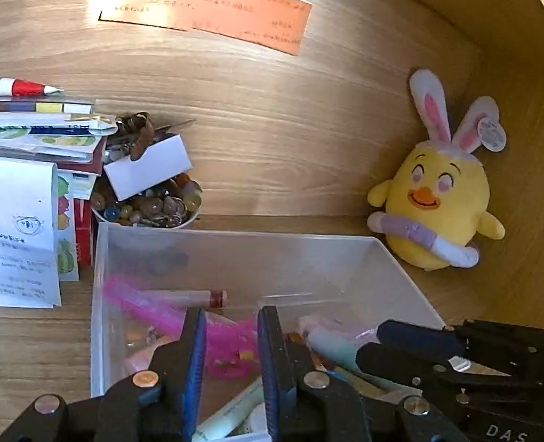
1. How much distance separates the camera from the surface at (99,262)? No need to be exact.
Around 7 in.
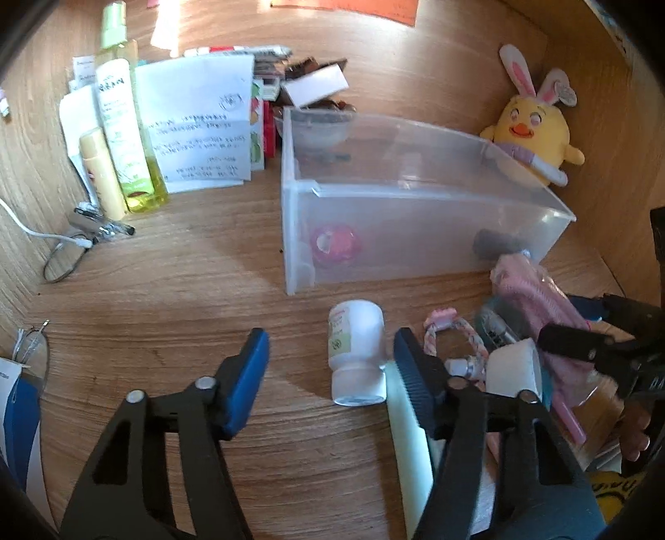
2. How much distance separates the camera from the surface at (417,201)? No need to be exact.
Around 5 in.
